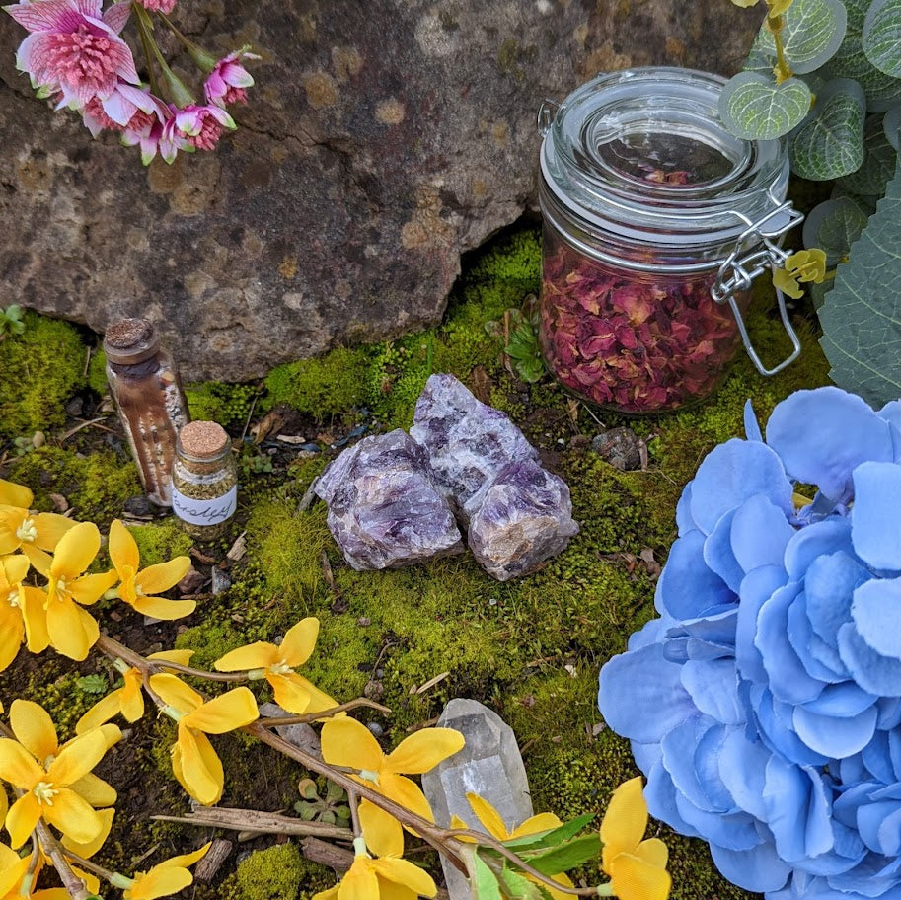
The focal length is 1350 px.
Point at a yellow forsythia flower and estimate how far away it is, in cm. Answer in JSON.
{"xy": [390, 766], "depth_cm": 42.4}
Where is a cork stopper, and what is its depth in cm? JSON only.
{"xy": [130, 340], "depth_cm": 50.1}
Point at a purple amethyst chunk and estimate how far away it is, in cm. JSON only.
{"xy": [465, 441], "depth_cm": 53.0}
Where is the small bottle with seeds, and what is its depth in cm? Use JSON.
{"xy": [145, 400], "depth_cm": 51.8}
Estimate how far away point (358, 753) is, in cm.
42.5
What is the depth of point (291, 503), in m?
0.555
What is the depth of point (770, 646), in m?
0.384
